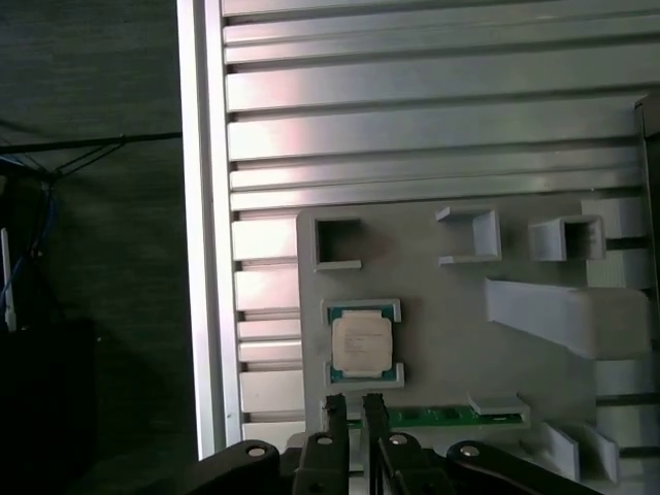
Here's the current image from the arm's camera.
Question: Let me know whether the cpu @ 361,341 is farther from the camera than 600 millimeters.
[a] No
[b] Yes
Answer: a

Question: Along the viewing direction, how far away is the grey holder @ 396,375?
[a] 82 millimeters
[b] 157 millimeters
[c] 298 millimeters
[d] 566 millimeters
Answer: c

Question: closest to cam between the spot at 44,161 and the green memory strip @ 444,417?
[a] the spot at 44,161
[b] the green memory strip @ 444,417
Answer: b

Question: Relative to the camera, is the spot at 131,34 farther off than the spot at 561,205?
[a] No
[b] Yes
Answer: b

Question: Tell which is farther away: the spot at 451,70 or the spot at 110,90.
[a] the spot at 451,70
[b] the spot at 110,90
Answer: b

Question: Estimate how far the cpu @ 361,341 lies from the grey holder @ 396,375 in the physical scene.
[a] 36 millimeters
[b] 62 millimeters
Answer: a

